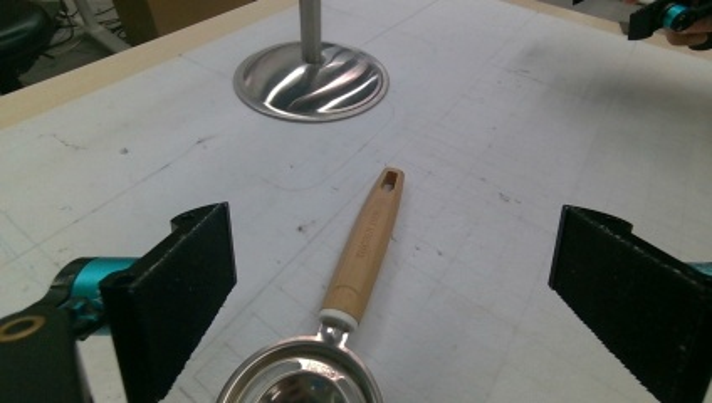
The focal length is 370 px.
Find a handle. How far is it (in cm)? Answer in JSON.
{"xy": [355, 277], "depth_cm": 18.9}
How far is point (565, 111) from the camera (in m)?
0.343
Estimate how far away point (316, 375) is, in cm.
16.7
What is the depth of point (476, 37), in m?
0.440
